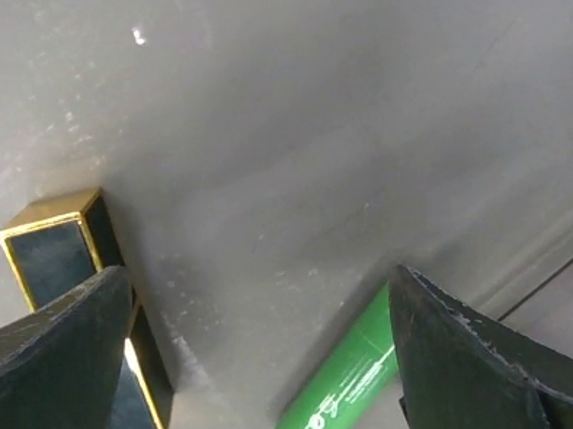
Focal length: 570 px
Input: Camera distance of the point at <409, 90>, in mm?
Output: The point at <409, 90> has a depth from the camera of 163 mm.
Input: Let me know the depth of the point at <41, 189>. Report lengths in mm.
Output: The point at <41, 189> sits 162 mm from the camera.
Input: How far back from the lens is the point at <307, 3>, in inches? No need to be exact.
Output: From the lens, the point at <307, 3> is about 6 in away.
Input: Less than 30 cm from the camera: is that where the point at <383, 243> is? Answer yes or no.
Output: yes
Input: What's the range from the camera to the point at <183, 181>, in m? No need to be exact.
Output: From where the picture was taken, the point at <183, 181> is about 0.17 m away.
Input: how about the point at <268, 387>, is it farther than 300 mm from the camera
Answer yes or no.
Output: no
